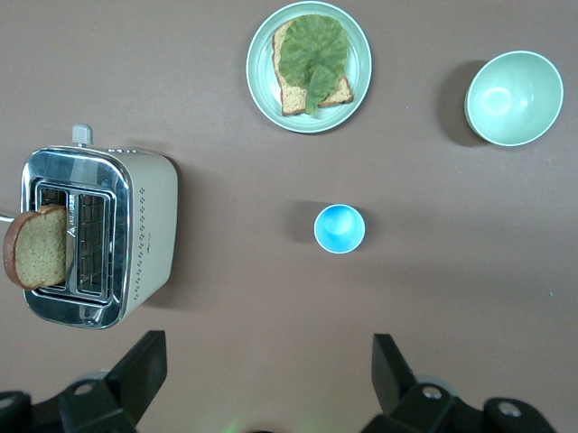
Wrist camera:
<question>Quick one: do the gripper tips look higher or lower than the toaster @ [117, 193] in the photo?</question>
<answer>lower</answer>
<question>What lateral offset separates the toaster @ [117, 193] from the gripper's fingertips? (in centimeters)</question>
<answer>left 22 centimetres</answer>
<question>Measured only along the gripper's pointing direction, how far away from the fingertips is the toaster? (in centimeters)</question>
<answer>30 centimetres</answer>
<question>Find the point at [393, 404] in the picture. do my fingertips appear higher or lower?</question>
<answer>higher</answer>
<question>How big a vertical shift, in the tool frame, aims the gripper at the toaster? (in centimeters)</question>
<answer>up 7 centimetres</answer>
